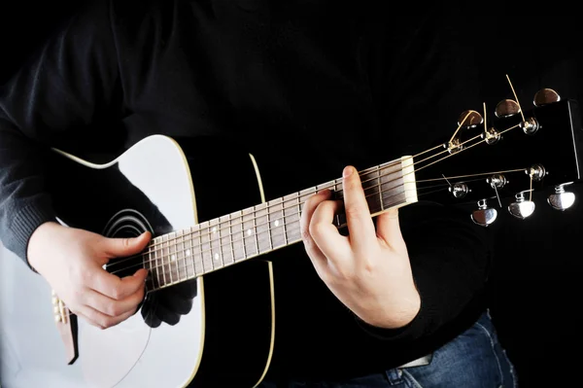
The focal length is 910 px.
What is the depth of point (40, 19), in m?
1.759
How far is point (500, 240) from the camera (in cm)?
159.7
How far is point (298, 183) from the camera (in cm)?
148.9
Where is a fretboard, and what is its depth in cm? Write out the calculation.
Position in the image: (265, 227)
Endpoints: (145, 267), (413, 174)
Span in pixels = sqrt((413 - 145)^2 + (267 - 174)^2) = 284 px
True span ≈ 41.0 cm
Depth = focal length * true span / span in pixels = 910 * 41.0 / 284 = 131.4 cm
